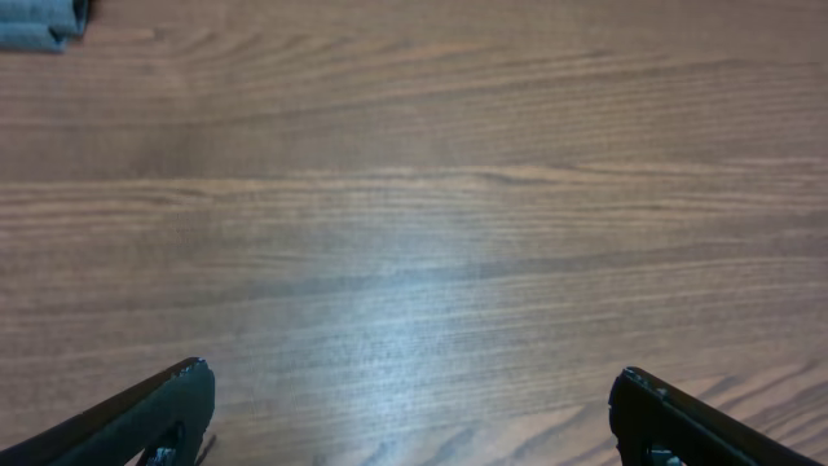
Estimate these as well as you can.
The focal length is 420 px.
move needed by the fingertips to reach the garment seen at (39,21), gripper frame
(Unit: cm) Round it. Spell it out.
Left by twenty-three centimetres / up by eight centimetres / forward by twenty-one centimetres.
